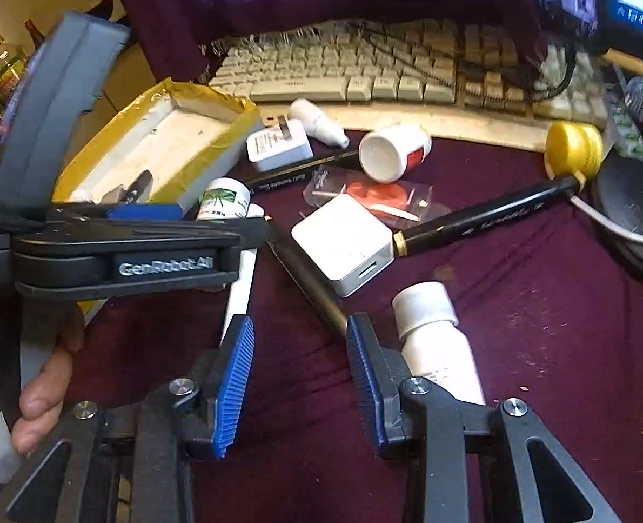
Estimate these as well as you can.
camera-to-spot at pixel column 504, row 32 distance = 24 cm
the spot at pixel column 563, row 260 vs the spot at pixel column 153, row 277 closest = the spot at pixel column 153, row 277
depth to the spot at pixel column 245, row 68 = 34 cm
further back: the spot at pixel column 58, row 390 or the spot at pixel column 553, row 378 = the spot at pixel column 553, row 378
